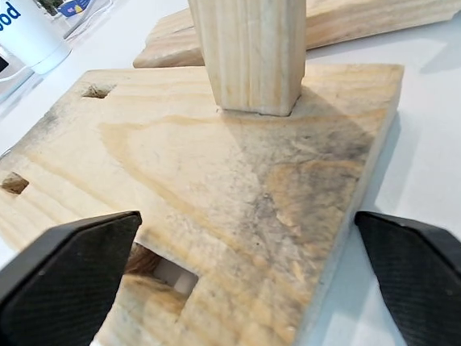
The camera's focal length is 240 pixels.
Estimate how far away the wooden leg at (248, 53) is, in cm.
9.9
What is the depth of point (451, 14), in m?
0.125
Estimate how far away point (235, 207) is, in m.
0.091
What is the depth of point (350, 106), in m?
0.098
